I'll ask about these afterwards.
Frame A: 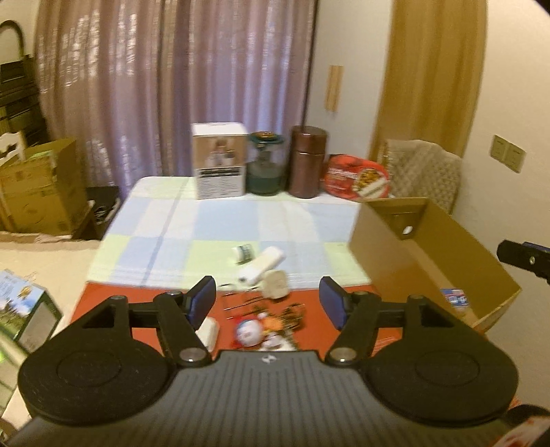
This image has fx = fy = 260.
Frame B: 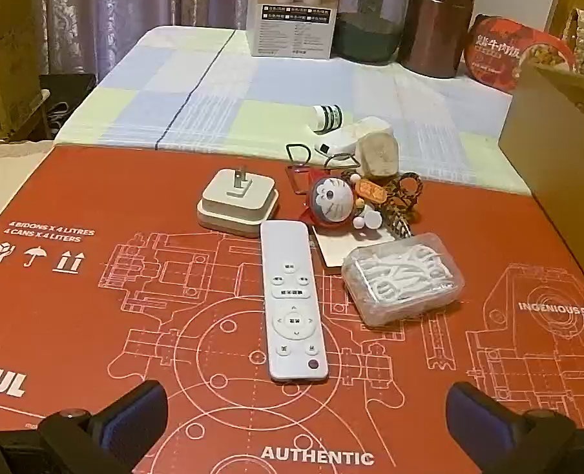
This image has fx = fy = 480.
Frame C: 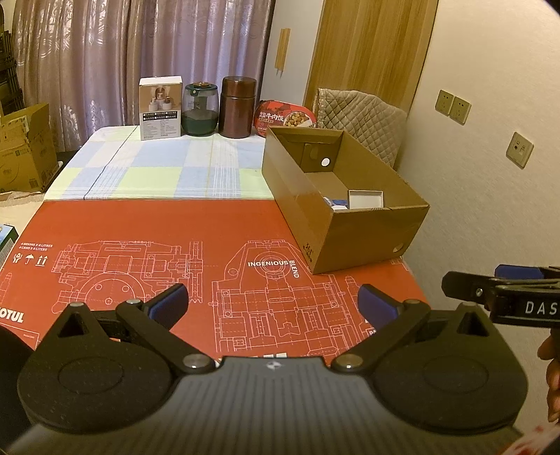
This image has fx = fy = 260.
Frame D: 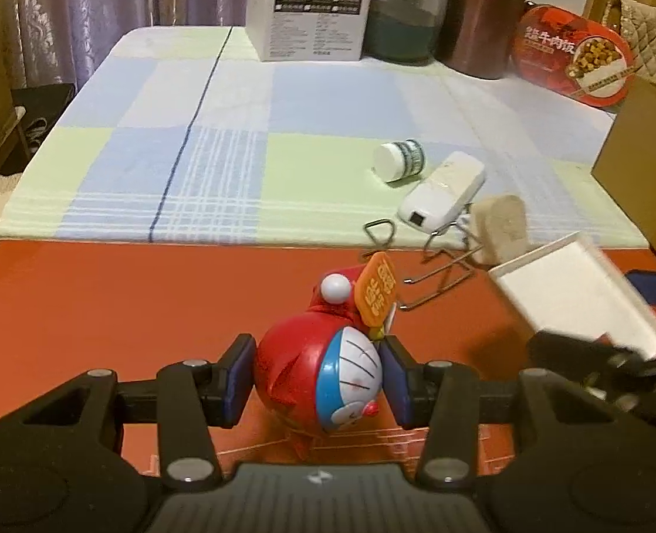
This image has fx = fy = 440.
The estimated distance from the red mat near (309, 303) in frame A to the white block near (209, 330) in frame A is 18.6 centimetres.
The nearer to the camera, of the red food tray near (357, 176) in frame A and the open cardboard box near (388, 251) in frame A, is the open cardboard box.
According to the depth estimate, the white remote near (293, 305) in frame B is 34.8 centimetres from the camera.
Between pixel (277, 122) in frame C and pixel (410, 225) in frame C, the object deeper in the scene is pixel (277, 122) in frame C.
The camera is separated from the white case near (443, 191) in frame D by 33.3 centimetres.
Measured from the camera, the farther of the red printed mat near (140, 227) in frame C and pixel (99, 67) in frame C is pixel (99, 67) in frame C.
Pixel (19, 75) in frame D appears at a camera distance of 123.6 centimetres.
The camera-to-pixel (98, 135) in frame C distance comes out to 71.8 centimetres.
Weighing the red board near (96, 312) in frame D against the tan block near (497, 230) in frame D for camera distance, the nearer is the red board.
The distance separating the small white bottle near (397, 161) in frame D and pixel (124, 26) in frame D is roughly 135.6 centimetres.
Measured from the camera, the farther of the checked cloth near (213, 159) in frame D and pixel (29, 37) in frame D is pixel (29, 37) in frame D.
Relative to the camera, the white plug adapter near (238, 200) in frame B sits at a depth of 41.2 centimetres.
